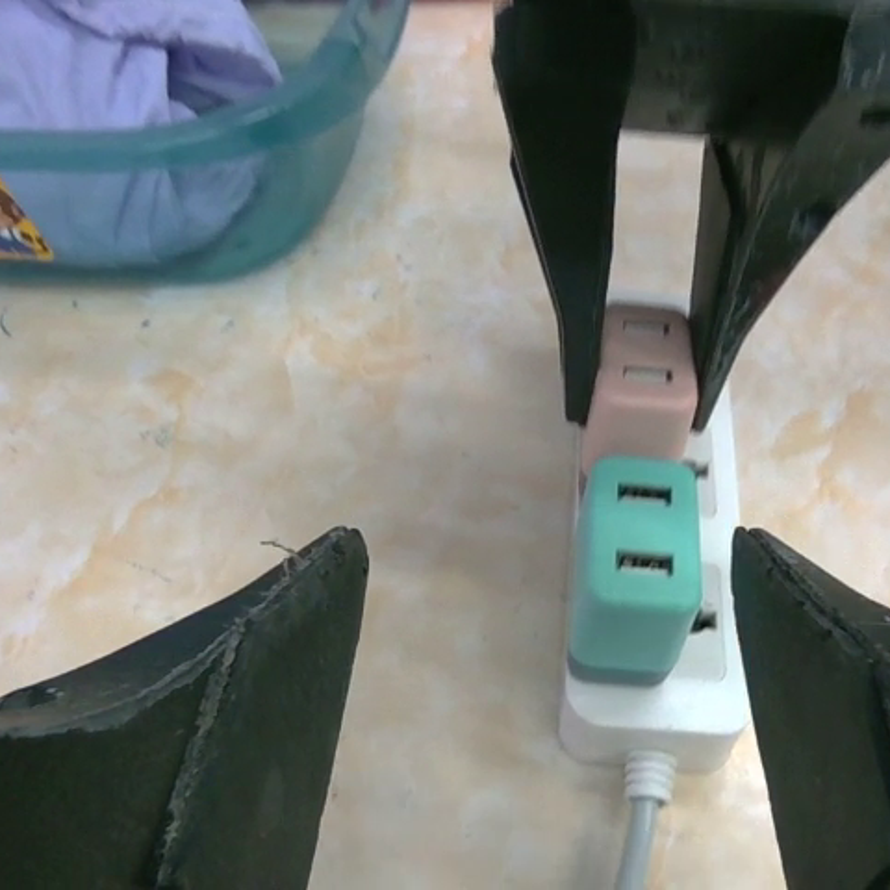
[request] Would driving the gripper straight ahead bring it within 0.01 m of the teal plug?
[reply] No.
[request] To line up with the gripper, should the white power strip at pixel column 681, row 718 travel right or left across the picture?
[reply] Left.
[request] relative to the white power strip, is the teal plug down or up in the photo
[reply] Up.
